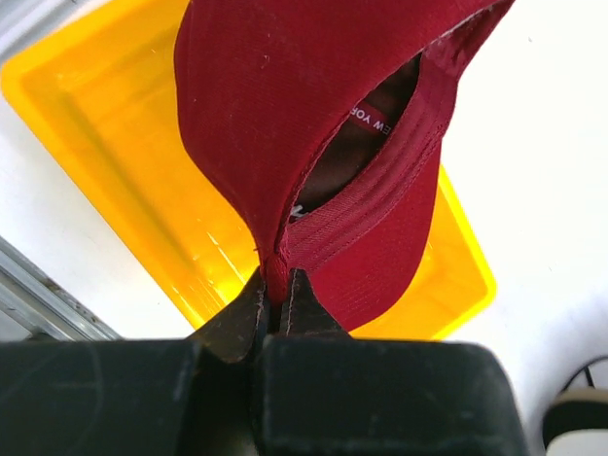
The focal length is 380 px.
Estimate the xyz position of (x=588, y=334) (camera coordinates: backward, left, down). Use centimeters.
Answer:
(-50.5, -37.7, 14.2)

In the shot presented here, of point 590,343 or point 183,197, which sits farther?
point 590,343

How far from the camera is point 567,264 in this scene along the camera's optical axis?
0.47 m

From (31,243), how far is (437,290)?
0.38 metres

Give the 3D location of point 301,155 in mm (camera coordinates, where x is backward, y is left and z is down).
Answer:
(-109, 1, -21)

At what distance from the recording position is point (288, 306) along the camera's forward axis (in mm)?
100

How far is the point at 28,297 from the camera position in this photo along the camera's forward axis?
1.057ft

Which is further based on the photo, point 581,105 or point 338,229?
point 581,105

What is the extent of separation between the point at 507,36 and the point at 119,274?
44.2 cm

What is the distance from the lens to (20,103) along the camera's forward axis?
240 millimetres

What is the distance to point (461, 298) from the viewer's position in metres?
0.37

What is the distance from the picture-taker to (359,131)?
0.21m

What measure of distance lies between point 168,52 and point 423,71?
0.21 m

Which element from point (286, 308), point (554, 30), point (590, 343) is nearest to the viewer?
point (286, 308)

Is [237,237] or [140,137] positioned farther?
[237,237]

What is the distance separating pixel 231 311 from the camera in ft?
0.32

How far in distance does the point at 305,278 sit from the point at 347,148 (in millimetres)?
104

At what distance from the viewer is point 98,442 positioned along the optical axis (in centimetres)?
2.8

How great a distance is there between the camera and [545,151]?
0.43m

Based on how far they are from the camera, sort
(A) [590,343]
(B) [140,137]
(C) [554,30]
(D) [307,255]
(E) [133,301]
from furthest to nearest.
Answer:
(A) [590,343]
(C) [554,30]
(E) [133,301]
(B) [140,137]
(D) [307,255]

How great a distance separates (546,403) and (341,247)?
1.588ft

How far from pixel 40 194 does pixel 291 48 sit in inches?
11.44

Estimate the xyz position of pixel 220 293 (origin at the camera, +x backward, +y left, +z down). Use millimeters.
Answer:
(-360, 79, 62)
